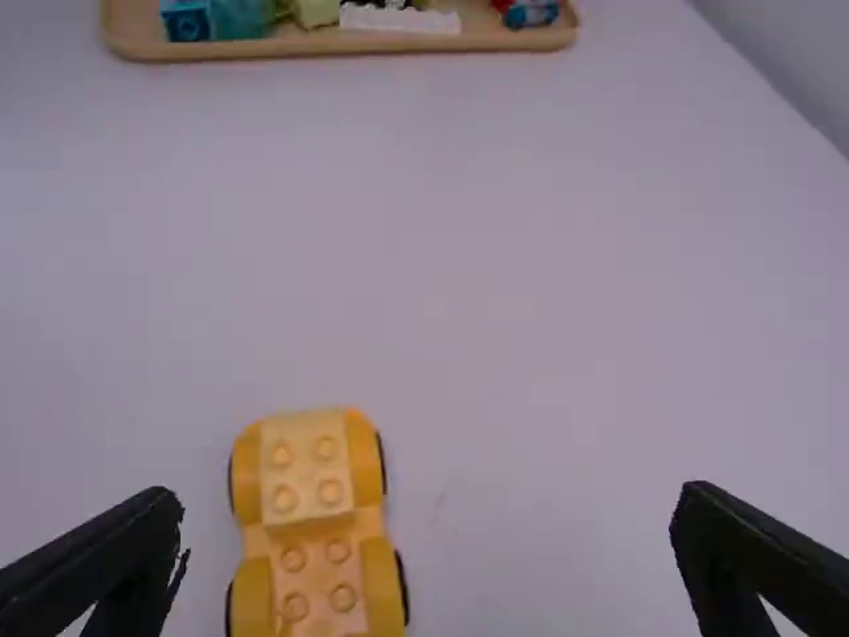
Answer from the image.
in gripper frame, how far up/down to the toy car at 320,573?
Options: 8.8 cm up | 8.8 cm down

8.8 cm down

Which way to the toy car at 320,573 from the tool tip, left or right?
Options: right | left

left

